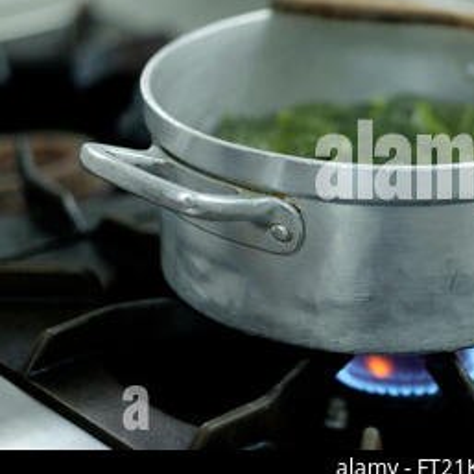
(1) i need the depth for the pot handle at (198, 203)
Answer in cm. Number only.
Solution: 98.0
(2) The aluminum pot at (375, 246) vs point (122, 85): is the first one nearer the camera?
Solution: yep
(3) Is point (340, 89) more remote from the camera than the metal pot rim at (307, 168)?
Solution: yep
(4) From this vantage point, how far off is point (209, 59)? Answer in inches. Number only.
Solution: 47.2
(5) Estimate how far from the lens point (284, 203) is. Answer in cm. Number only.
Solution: 98.4
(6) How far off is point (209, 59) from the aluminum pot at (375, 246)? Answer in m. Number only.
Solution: 0.263
